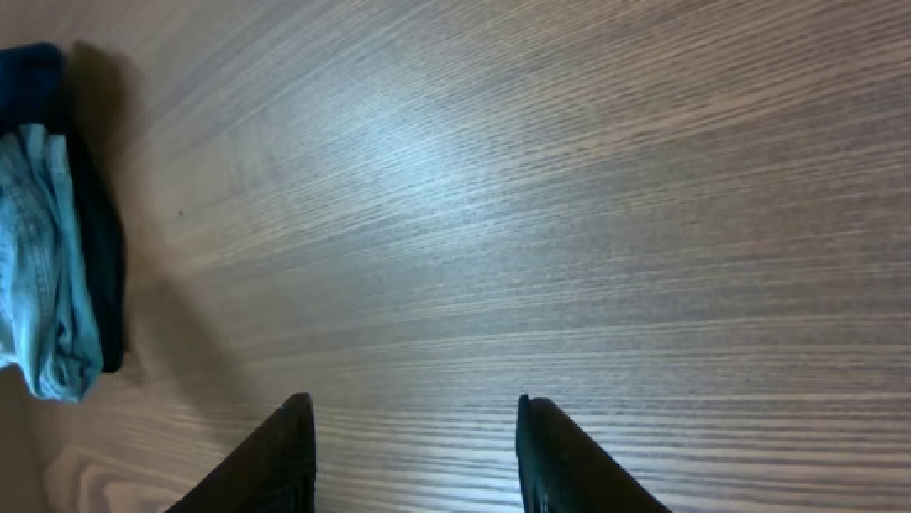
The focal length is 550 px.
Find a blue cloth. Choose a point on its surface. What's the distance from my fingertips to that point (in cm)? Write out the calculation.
Where the fingertips would meet: at (427, 420), depth ≈ 9.5 cm
Blue cloth: at (32, 308), depth ≈ 51.3 cm
Forward = object depth - fingertip depth = 51.3 - 9.5 = 41.8 cm
Right of the fingertips ≈ -37.5 cm
Down from the fingertips ≈ 4.9 cm
Total distance = sqrt(forward^2 + right^2 + down^2) = sqrt(41.8^2 + (-37.5)^2 + 4.9^2) = 56.4 cm
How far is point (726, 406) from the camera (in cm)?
24.4
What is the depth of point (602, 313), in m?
0.272
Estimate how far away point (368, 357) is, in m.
0.368
